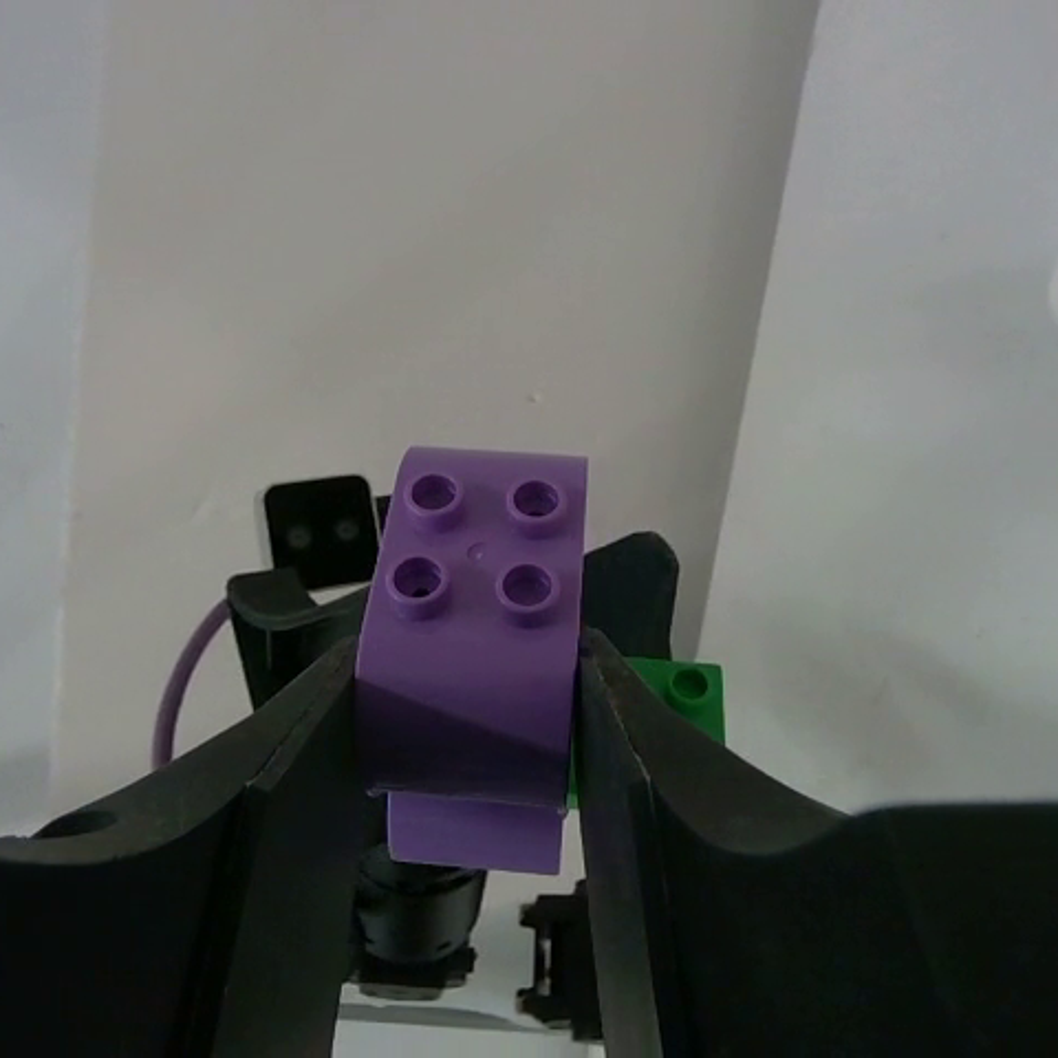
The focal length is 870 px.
Q1. Do you know how wide the purple lego at [468, 649] is?
A1. 3 cm

Q2. Actual length of the purple lego at [468, 649], please.
A2. 7 cm

Q3. Could you work out the distance between the green brick at [688, 684] and the purple lego at [468, 649]?
A3. 4 cm

Q4. Report the depth value at the green brick at [688, 684].
A4. 15 cm

Q5. What is the distance between the camera and the purple lego at [468, 649]?
A5. 12 cm

